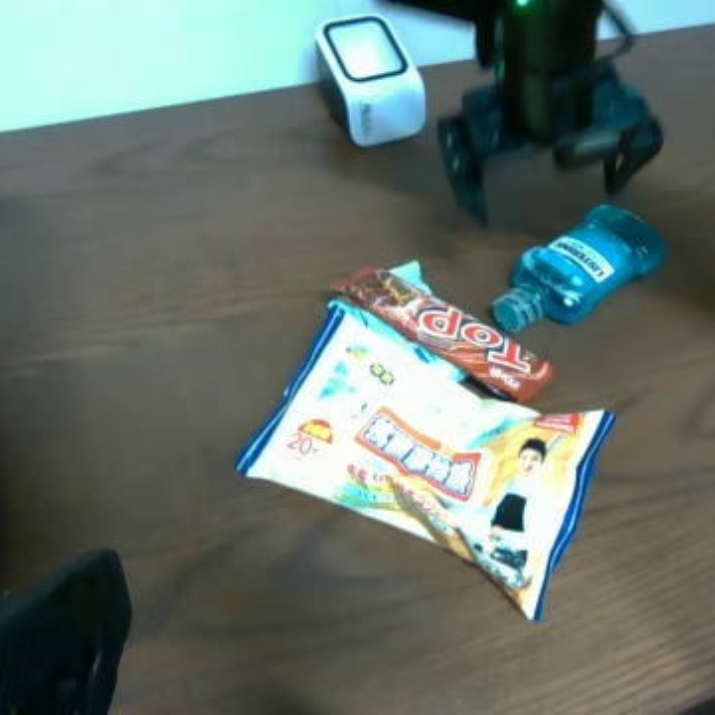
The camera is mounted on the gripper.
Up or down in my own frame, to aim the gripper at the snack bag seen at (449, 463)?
down
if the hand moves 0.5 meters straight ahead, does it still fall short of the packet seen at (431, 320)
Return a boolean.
false
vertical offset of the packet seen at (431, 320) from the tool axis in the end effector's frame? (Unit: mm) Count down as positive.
116
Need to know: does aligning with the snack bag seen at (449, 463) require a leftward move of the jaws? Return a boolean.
false
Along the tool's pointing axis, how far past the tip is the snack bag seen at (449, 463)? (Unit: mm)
277
